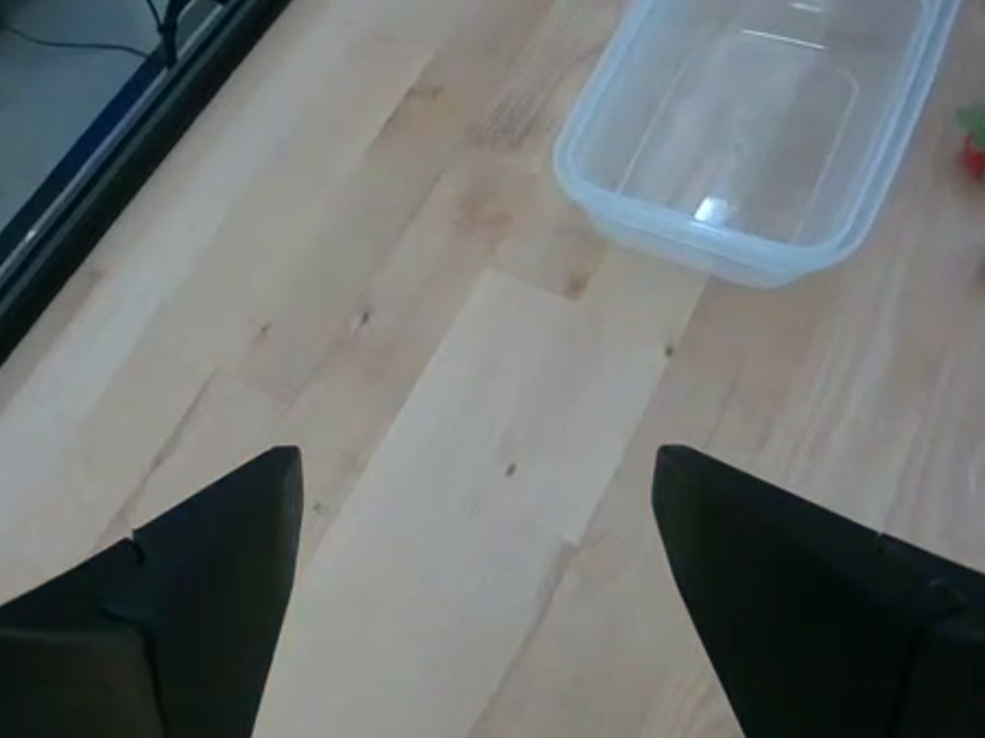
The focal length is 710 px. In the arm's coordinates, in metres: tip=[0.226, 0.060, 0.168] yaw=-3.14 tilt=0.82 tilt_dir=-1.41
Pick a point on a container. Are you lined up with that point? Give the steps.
Container: pixel (758, 110)
Where the gripper would land if lowered vertically: (527, 615)
Offset right in the picture ≈ 0.127 m
Offset up in the picture ≈ 0.228 m
Picture right, in the arm's axes = (cos(yaw), sin(yaw)) = (cos(-3.14), sin(-3.14)) = (-1.000, -0.002)
Picture up, in the arm's axes = (-sin(yaw), cos(yaw)) = (0.002, -1.000)
Move = offset right · picture right + offset up · picture up = 0.127 · (-1.000, -0.002) + 0.228 · (0.002, -1.000) = (-0.127, -0.228) m
Target = tip + move = (0.226, 0.060) + (-0.127, -0.228) = (0.099, -0.168) m
Length of the move = √((-0.127)² + (-0.228)²) = 0.261 m
Lined up (within 0.02 m)? 0.261 ≥ 0.02, so no
